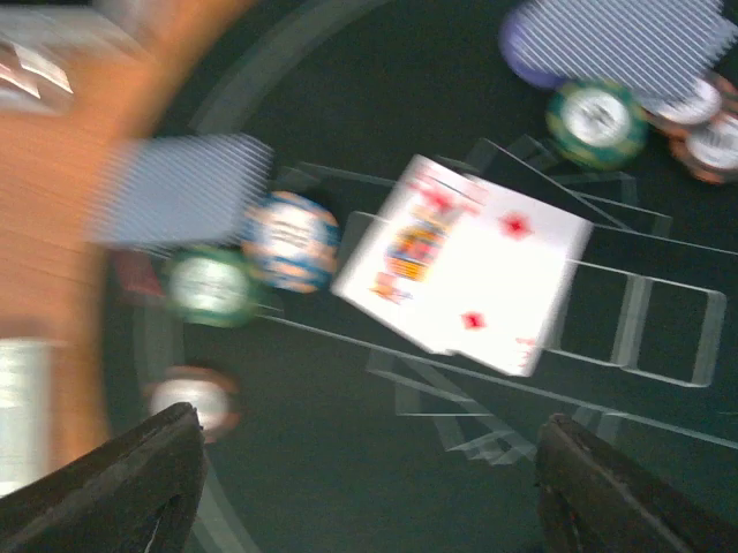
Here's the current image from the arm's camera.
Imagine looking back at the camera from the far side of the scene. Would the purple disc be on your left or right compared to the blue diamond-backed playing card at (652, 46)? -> right
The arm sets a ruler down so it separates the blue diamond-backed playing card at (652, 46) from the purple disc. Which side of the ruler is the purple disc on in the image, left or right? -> left
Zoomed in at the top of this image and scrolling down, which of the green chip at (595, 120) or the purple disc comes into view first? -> the purple disc
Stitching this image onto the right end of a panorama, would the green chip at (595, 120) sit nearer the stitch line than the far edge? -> no
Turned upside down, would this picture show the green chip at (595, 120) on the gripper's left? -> yes
